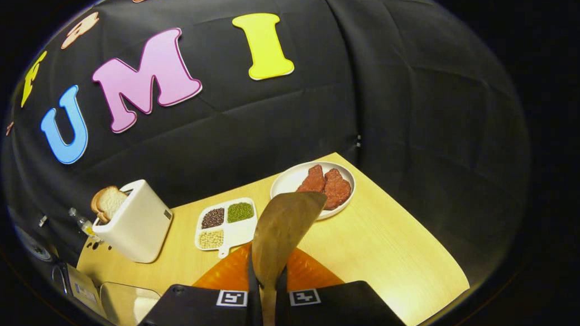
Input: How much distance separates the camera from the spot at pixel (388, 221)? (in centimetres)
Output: 30.4cm
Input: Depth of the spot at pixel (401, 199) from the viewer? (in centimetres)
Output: 78.4cm
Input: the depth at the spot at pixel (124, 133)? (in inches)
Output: 15.3in
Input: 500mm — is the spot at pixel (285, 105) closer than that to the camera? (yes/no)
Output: No
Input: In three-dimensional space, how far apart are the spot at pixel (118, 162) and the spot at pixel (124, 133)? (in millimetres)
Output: 125mm
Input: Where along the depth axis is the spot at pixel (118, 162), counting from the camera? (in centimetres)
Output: 40.8cm
